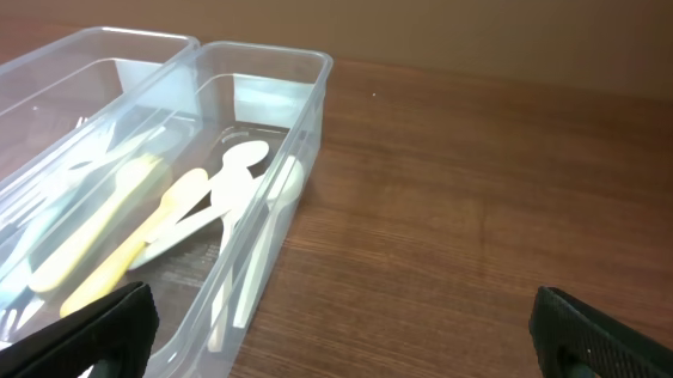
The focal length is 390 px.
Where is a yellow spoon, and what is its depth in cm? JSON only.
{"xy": [57, 264], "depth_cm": 28.1}
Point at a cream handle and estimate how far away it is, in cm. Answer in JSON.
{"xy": [98, 284], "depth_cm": 25.5}
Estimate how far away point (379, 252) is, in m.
0.313
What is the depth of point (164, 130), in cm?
40.3
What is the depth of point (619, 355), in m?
0.066
